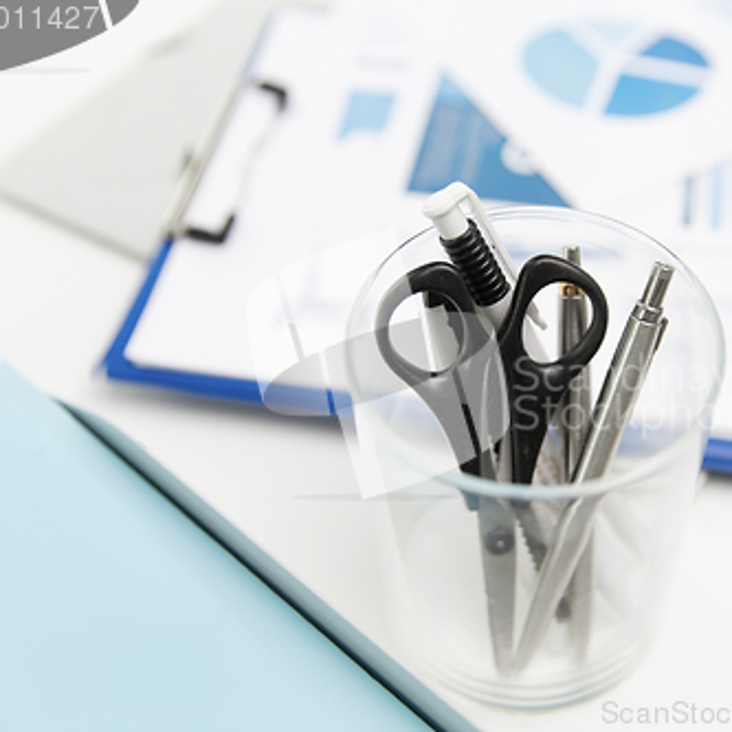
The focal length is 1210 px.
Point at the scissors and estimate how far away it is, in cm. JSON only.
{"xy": [493, 401], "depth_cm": 26.4}
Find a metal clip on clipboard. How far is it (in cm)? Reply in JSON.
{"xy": [227, 168], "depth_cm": 43.8}
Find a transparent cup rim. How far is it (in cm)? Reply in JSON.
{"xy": [559, 489], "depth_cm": 24.0}
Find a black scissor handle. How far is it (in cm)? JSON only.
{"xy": [550, 374], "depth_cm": 26.0}
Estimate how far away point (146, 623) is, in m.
0.29
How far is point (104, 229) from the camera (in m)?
0.43
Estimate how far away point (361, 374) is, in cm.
26.6
